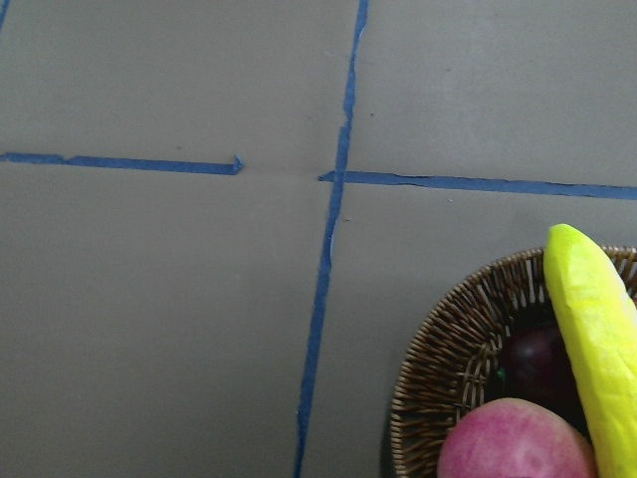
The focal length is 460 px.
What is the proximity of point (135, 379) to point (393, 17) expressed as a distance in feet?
1.25

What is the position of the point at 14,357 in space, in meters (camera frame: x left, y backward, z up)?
(0.266, -0.400, -0.104)

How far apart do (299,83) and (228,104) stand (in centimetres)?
6.8

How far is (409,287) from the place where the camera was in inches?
13.90

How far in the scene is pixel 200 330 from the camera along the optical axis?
0.38 m

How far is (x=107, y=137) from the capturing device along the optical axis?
0.44 metres

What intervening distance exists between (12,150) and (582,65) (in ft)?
1.73

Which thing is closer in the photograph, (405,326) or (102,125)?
(405,326)

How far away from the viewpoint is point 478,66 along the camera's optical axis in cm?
38.6

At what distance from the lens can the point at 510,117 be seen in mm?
371

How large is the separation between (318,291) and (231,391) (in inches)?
4.08

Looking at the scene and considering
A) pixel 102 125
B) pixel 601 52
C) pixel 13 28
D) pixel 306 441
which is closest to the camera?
pixel 306 441

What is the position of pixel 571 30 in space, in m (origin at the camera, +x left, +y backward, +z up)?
(-0.208, -0.379, 0.171)

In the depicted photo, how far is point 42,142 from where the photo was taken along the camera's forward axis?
45.0 cm

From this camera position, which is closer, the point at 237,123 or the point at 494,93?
the point at 494,93

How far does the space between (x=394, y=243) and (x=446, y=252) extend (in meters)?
0.04

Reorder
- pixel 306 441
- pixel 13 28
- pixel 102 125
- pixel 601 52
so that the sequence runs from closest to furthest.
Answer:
pixel 306 441 → pixel 601 52 → pixel 102 125 → pixel 13 28

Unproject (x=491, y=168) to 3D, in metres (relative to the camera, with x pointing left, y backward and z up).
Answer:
(-0.135, -0.364, 0.054)

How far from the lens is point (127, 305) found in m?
0.39

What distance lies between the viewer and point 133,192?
0.42 metres

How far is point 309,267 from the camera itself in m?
0.37

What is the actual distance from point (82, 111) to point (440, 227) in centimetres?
35.8

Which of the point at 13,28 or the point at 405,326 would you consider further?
the point at 13,28
